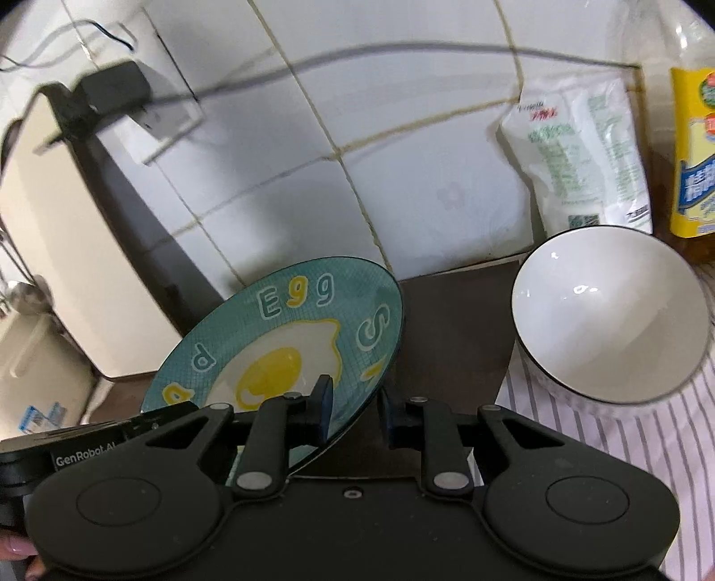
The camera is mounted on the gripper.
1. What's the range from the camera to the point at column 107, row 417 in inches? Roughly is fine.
14 inches
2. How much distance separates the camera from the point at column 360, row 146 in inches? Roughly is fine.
9 inches
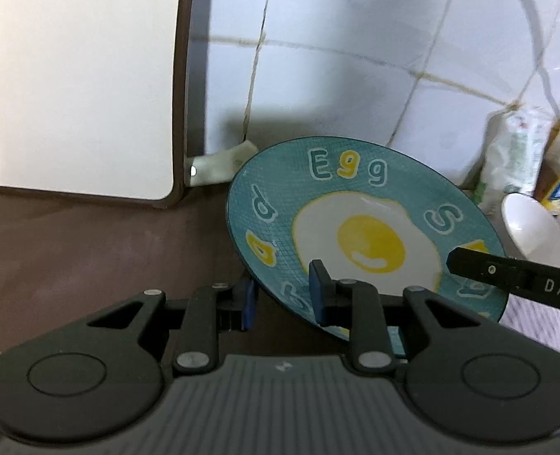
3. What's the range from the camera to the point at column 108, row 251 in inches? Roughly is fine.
8 inches
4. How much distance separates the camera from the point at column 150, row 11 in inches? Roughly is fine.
6 inches
